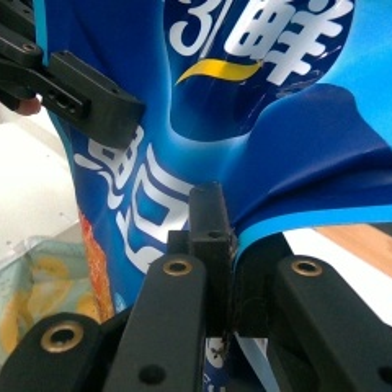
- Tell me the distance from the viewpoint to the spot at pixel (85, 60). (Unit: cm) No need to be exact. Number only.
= 12
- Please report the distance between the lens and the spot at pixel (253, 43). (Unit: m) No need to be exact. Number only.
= 0.09
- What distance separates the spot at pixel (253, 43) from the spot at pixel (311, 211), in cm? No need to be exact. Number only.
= 4
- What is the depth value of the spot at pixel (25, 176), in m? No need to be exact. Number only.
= 0.45
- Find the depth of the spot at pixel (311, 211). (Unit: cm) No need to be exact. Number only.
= 8
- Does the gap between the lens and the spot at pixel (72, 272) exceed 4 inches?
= yes
